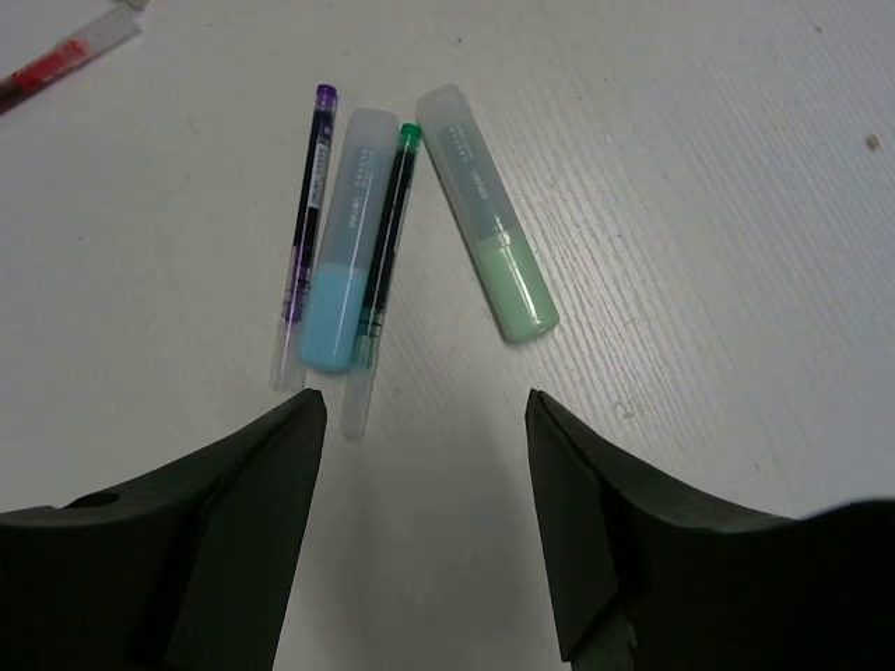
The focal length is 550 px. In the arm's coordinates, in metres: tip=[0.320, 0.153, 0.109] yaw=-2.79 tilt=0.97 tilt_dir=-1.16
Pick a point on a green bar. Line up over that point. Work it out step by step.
Green bar: pixel (490, 231)
Spot straight below the gripper: (452, 398)
Error right in the image ≈ 0.017 m
Error up in the image ≈ 0.072 m
Image right, in the arm's axes = (cos(yaw), sin(yaw)) = (cos(-2.79), sin(-2.79)) = (-0.939, -0.344)
Image up, in the arm's axes = (-sin(yaw), cos(yaw)) = (0.344, -0.939)
Move = error right × image right + error up × image up = 0.017 × (-0.939, -0.344) + 0.072 × (0.344, -0.939) = (0.009, -0.073) m
Target = tip + move = (0.320, 0.153) + (0.009, -0.073) = (0.329, 0.080) m
Distance to move = √(0.009² + (-0.073)²) = 0.074 m
Already lined up (within 0.02 m)? 0.074 ≥ 0.02, so no
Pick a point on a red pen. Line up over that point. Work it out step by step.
Red pen: pixel (49, 63)
Spot straight below the gripper: (452, 398)
Error right in the image ≈ -0.202 m
Error up in the image ≈ 0.164 m
Image right, in the arm's axes = (cos(yaw), sin(yaw)) = (cos(-2.79), sin(-2.79)) = (-0.939, -0.344)
Image up, in the arm's axes = (-sin(yaw), cos(yaw)) = (0.344, -0.939)
Move = error right × image right + error up × image up = -0.202 × (-0.939, -0.344) + 0.164 × (0.344, -0.939) = (0.246, -0.085) m
Target = tip + move = (0.320, 0.153) + (0.246, -0.085) = (0.566, 0.068) m
Distance to move = √(0.246² + (-0.085)²) = 0.260 m
Already lined up (within 0.02 m)? 0.260 ≥ 0.02, so no
